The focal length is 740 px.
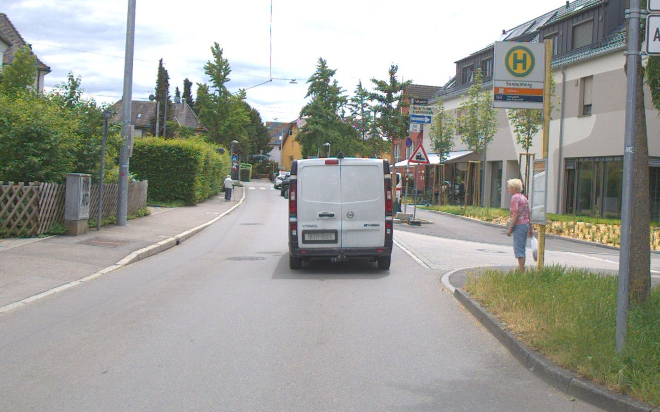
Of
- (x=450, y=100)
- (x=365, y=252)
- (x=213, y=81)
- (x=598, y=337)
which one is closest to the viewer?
(x=598, y=337)

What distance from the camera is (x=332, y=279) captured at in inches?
476

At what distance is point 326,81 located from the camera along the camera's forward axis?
3044 inches

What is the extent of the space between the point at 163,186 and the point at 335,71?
4631cm

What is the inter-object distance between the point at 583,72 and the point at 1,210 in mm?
26161

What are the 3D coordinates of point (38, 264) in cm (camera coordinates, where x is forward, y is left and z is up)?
(1262, 489, -94)

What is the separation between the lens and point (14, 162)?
1680cm

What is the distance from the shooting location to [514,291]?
8371mm

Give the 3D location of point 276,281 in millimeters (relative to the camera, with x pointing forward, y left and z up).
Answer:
(11752, 836, -1140)

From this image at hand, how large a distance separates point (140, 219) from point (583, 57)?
70.7 ft

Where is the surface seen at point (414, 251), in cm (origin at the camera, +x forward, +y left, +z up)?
(1716, -196, -101)

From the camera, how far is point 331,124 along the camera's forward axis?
254 feet

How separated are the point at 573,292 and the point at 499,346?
1.21 meters

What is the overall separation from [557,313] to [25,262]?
9.22 meters

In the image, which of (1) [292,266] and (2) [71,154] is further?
(2) [71,154]

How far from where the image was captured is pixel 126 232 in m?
19.5

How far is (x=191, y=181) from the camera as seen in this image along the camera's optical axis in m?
33.0

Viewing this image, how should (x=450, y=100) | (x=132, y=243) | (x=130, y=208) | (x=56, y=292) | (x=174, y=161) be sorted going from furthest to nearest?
1. (x=450, y=100)
2. (x=174, y=161)
3. (x=130, y=208)
4. (x=132, y=243)
5. (x=56, y=292)

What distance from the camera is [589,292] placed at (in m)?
7.87

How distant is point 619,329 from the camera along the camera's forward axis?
6.14m

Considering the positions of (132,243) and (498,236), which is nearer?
(132,243)

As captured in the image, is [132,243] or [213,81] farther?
[213,81]

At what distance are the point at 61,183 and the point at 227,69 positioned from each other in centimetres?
5853
